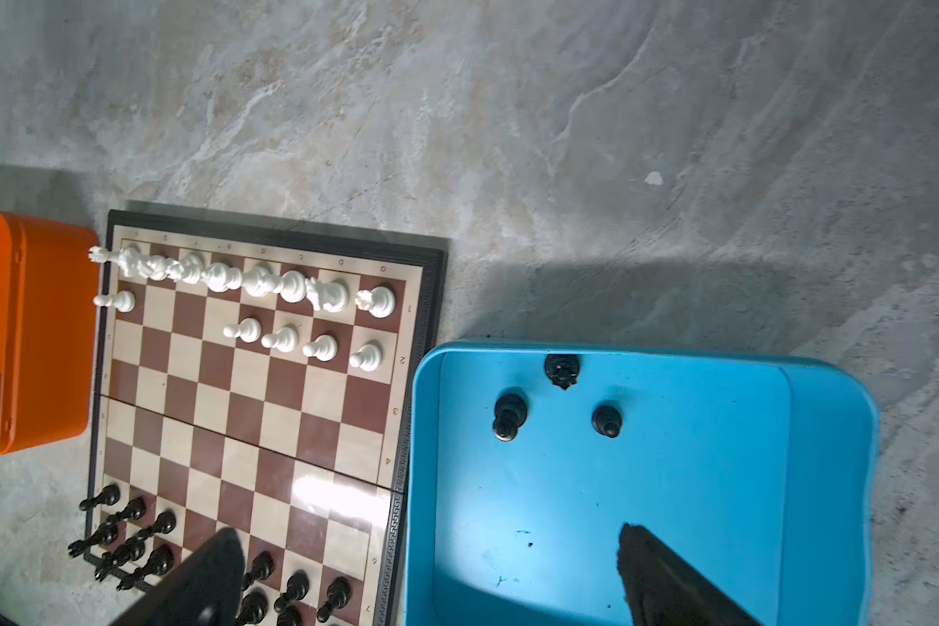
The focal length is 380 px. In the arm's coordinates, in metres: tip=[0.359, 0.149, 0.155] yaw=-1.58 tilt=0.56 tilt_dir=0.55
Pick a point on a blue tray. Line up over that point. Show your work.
Blue tray: at (740, 459)
Spot straight below the gripper: (497, 418)
Gap right in the picture ~ 0.124 m
Gap up in the picture ~ -0.013 m
Picture right, in the arm's axes = (cos(yaw), sin(yaw)) = (cos(-1.58), sin(-1.58)) = (-0.009, -1.000)
Picture up, in the arm's axes = (-sin(yaw), cos(yaw)) = (1.000, -0.009)
Move = gap right * picture right + gap up * picture up = 0.124 * (-0.009, -1.000) + (-0.013) * (1.000, -0.009) = (-0.014, -0.124) m
New position = tip + move = (0.359, 0.149) + (-0.014, -0.124) = (0.345, 0.025) m
Length of the move = sqrt((-0.014)**2 + (-0.124)**2) = 0.125 m
Lined up before the move (within 0.02 m)? 0.125 >= 0.02, so no
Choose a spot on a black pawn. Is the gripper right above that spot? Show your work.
Black pawn: at (340, 590)
Spot straight below the gripper: (497, 418)
Gap right in the picture ~ -0.101 m
Gap up in the picture ~ -0.110 m
Picture right, in the arm's axes = (cos(yaw), sin(yaw)) = (cos(-1.58), sin(-1.58)) = (-0.009, -1.000)
Picture up, in the arm's axes = (-sin(yaw), cos(yaw)) = (1.000, -0.009)
Move = gap right * picture right + gap up * picture up = -0.101 * (-0.009, -1.000) + (-0.110) * (1.000, -0.009) = (-0.109, 0.102) m
New position = tip + move = (0.359, 0.149) + (-0.109, 0.102) = (0.250, 0.251) m
Length of the move = sqrt((-0.109)**2 + 0.102**2) = 0.149 m
Lined up (within 0.02 m)? 0.149 >= 0.02, so no
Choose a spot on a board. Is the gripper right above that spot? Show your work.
Board: at (257, 441)
Spot straight below the gripper: (497, 418)
Gap right in the picture ~ -0.170 m
Gap up in the picture ~ -0.024 m
Picture right, in the arm's axes = (cos(yaw), sin(yaw)) = (cos(-1.58), sin(-1.58)) = (-0.009, -1.000)
Picture up, in the arm's axes = (-sin(yaw), cos(yaw)) = (1.000, -0.009)
Move = gap right * picture right + gap up * picture up = -0.170 * (-0.009, -1.000) + (-0.024) * (1.000, -0.009) = (-0.022, 0.170) m
New position = tip + move = (0.359, 0.149) + (-0.022, 0.170) = (0.337, 0.319) m
Length of the move = sqrt((-0.022)**2 + 0.170**2) = 0.171 m
Lined up (within 0.02 m)? 0.171 >= 0.02, so no
